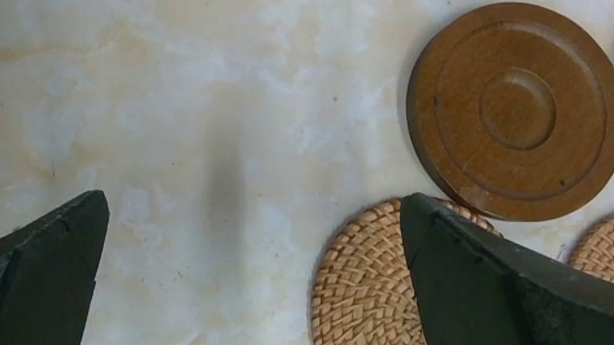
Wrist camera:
which way does the brown coaster at column 369, row 341 need to move to get to the dark wooden coaster at column 517, row 101? left or right?
1: right
2: left
Answer: 1: right
Measured from the brown coaster at column 369, row 341, is the dark wooden coaster at column 517, row 101 up or down in the camera frame?
1: down
2: up
Answer: 2: up
Quick check: is the dark wooden coaster at column 517, row 101 more than 9 in wide?
1: No
2: Yes
Answer: 1: No
